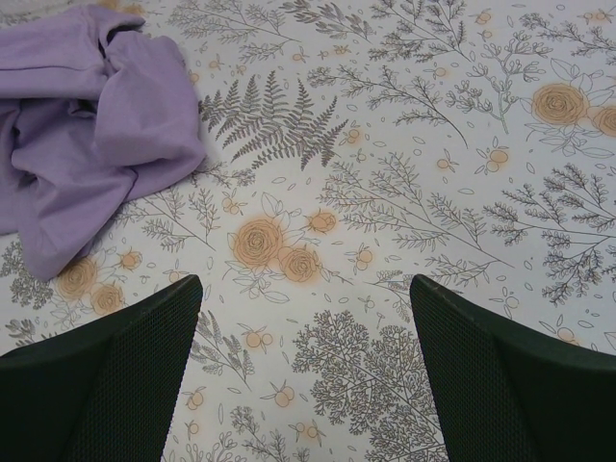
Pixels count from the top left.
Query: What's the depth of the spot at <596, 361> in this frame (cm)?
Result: 6.8 centimetres
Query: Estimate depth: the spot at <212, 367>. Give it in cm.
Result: 28.8 centimetres
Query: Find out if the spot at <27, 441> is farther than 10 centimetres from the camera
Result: No
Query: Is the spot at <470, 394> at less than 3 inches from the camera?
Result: No
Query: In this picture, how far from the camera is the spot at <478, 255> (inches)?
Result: 10.8 inches
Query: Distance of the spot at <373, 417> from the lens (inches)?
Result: 10.0 inches
